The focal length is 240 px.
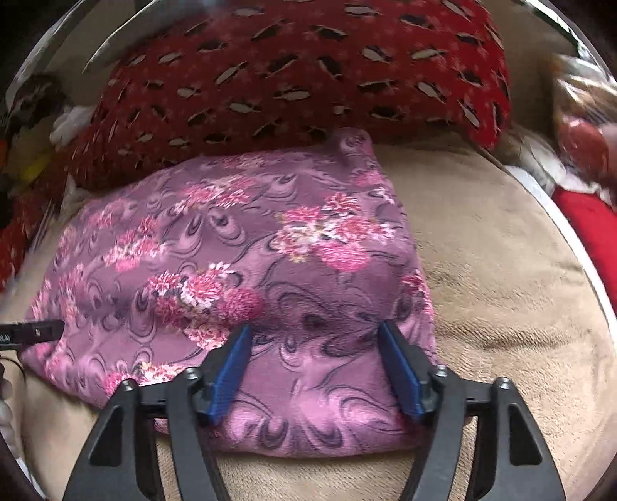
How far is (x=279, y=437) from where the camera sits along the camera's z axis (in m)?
0.08

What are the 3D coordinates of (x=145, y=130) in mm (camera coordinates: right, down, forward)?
(-309, -246, 305)

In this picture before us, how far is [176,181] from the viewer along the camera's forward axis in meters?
0.19

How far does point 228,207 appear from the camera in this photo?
151 mm

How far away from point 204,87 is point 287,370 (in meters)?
0.39

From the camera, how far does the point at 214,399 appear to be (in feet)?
0.21

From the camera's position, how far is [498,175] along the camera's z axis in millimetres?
178

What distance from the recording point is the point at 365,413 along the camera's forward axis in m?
0.08

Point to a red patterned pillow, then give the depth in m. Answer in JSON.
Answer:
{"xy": [309, 77], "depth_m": 0.253}

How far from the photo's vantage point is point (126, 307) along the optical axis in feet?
0.38

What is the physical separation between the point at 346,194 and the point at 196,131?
1.059 feet

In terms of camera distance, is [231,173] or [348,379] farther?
[231,173]

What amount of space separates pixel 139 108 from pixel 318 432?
0.51 m

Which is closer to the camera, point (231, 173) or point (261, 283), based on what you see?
point (261, 283)

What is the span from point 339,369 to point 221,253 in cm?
8.9

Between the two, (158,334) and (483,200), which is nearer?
(158,334)

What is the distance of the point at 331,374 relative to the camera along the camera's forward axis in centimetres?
9.6

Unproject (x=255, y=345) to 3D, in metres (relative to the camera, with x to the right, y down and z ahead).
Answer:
(-0.027, 0.040, 0.107)
